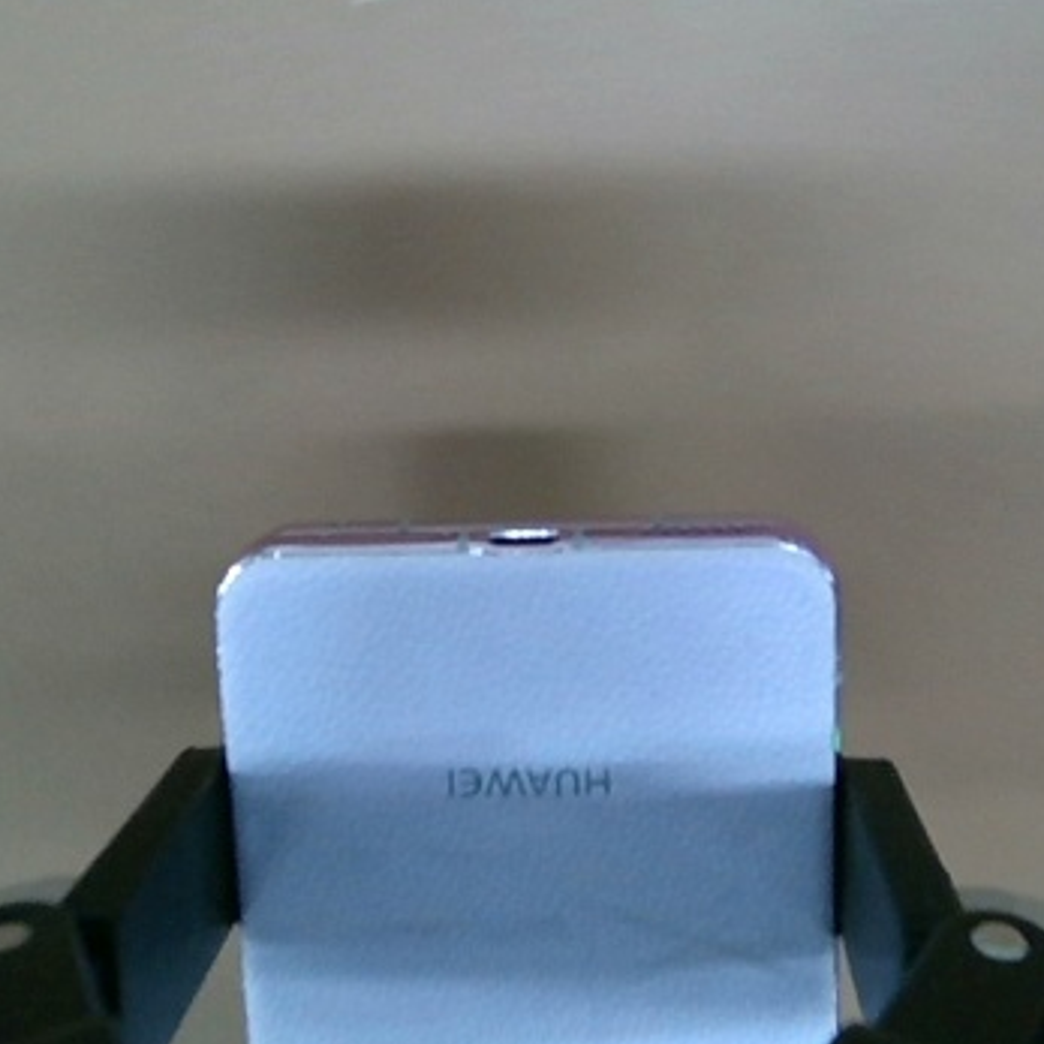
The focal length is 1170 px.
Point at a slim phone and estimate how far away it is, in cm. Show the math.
Pixel: (531, 750)
Endpoints: (233, 792), (831, 792)
Size in the image = 831 - 233 = 598 px
Actual size ≈ 6.9 cm
Distance from the camera = focal length * actual size / size in the image = 1170 * 6.9 / 598 = 13.5 cm
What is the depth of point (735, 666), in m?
0.133
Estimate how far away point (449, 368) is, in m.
0.233
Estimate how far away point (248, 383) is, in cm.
23.2
